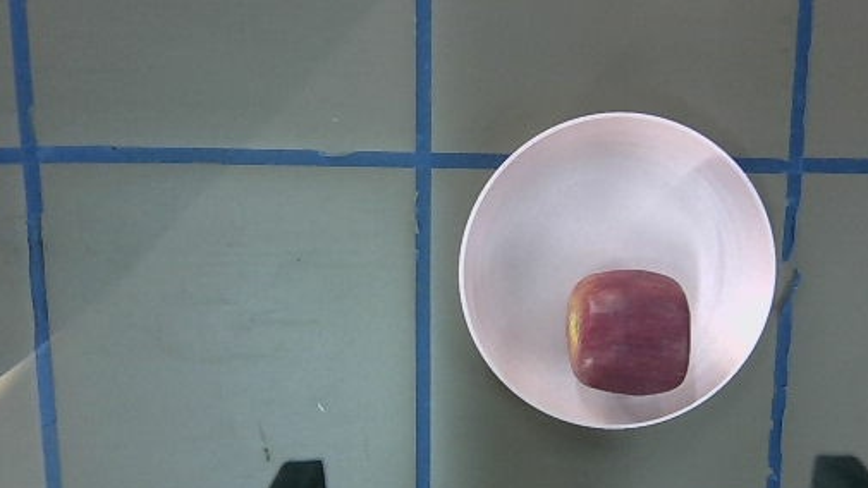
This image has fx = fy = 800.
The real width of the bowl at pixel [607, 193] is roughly 19.5 cm.
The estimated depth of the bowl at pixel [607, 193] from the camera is 50.6 cm.
